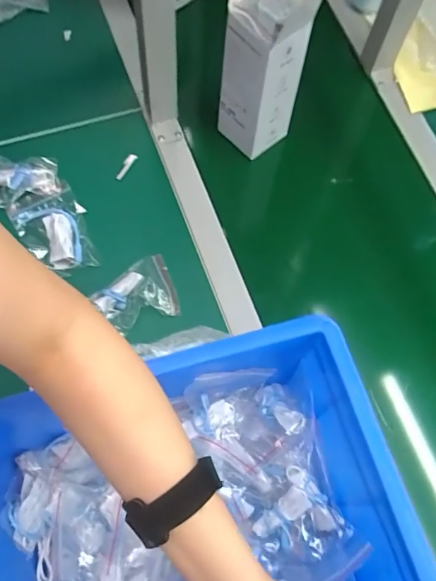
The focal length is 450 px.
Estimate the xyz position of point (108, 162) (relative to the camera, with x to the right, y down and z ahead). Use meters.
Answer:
(-0.154, -0.163, 0.677)

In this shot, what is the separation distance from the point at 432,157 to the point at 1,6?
0.673 m

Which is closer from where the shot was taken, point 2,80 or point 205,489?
point 205,489

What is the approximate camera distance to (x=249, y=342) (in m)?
0.388

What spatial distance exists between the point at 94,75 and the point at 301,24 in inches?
13.42

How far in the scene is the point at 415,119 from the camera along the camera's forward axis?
2.466 ft

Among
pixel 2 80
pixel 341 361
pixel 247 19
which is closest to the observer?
pixel 341 361

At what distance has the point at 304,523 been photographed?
44.1 centimetres

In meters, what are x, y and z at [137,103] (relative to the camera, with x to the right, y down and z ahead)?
(-0.120, -0.256, 0.734)

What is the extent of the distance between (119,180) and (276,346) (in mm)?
383

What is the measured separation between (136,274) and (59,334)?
0.310 metres

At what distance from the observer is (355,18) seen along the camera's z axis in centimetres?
86.0

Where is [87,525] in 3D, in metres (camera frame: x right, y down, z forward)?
(-0.134, 0.243, 0.419)

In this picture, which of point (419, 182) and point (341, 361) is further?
point (419, 182)

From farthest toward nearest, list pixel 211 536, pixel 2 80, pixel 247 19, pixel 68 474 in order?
pixel 2 80 > pixel 247 19 > pixel 68 474 > pixel 211 536

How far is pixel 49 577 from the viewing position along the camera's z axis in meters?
0.398

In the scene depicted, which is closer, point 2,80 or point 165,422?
point 165,422

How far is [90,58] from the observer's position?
771 mm

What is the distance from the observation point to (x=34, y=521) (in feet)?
1.304

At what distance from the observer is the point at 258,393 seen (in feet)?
1.580

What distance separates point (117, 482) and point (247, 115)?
0.524 meters

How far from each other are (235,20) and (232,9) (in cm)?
1.1

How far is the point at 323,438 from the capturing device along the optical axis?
0.432 metres
